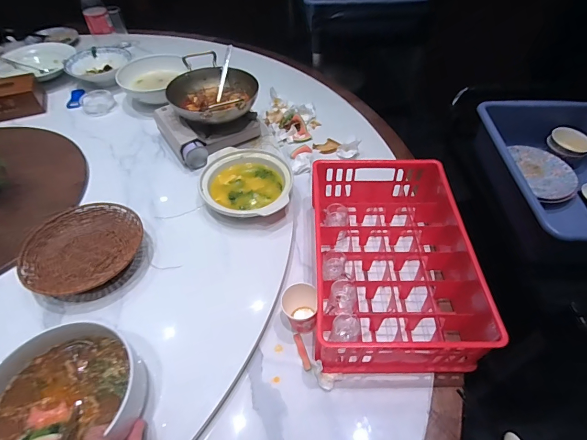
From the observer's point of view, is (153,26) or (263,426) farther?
(153,26)

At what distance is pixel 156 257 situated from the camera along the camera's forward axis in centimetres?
85.1

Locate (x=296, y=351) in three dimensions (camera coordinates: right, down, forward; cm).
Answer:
(0.7, 26.1, 72.1)

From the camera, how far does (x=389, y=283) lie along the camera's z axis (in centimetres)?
75.6

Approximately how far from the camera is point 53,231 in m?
0.848

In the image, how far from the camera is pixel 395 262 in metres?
0.831

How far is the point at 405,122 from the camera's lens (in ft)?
5.468

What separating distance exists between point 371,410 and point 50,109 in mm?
1359

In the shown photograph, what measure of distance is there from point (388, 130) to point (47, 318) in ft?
3.445

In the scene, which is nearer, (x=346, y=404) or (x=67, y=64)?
(x=346, y=404)

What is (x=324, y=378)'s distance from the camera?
680 mm

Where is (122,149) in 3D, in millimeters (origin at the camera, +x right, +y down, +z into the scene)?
(-511, -212, 1115)

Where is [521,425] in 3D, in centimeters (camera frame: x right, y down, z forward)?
(75.1, 67.7, 116.0)

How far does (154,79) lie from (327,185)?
76.6 cm

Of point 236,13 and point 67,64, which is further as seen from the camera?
point 236,13

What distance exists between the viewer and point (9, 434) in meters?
0.582

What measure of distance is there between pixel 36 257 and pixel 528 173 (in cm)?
124.5

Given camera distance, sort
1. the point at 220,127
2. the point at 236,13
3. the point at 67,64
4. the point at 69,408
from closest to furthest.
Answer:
the point at 69,408, the point at 220,127, the point at 67,64, the point at 236,13

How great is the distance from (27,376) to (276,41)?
207.3cm

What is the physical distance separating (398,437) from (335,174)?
1.895ft

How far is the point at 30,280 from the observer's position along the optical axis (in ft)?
2.502

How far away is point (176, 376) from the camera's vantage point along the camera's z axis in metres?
0.682

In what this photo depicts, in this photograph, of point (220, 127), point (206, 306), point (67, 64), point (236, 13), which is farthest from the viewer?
point (236, 13)
